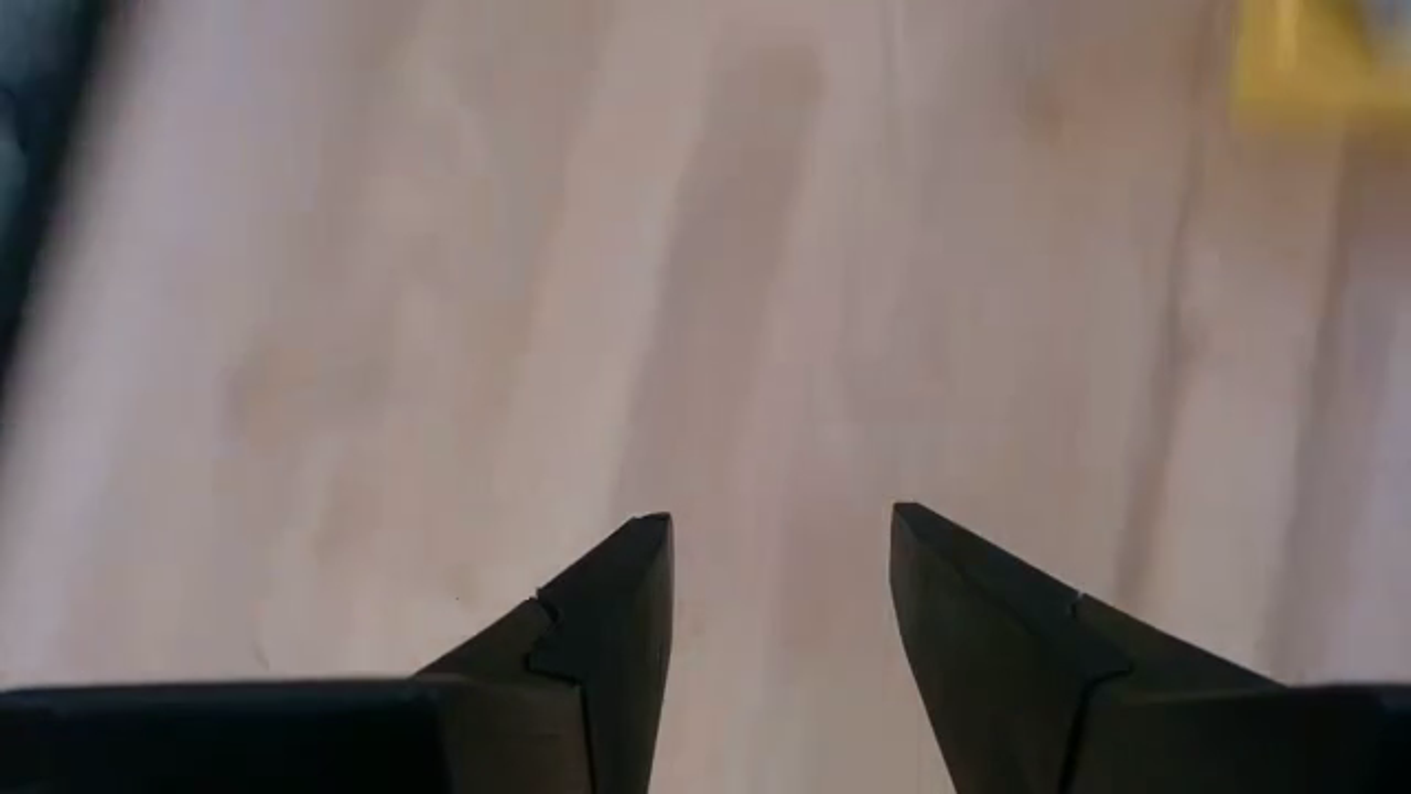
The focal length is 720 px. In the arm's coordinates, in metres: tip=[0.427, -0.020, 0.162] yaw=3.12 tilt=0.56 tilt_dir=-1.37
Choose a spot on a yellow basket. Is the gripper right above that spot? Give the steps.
Yellow basket: at (1290, 84)
Spot straight below the gripper: (799, 540)
Gap right in the image ~ 0.150 m
Gap up in the image ~ 0.132 m
Image right, in the arm's axes = (cos(yaw), sin(yaw)) = (cos(3.12), sin(3.12)) = (-1.000, 0.022)
Image up, in the arm's axes = (-sin(yaw), cos(yaw)) = (-0.022, -1.000)
Move = gap right * image right + gap up * image up = 0.150 * (-1.000, 0.022) + 0.132 * (-0.022, -1.000) = (-0.153, -0.129) m
New position = tip + move = (0.427, -0.020) + (-0.153, -0.129) = (0.274, -0.149) m
Distance to move = sqrt((-0.153)**2 + (-0.129)**2) = 0.200 m
Lined up (within 0.02 m)? 0.200 >= 0.02, so no
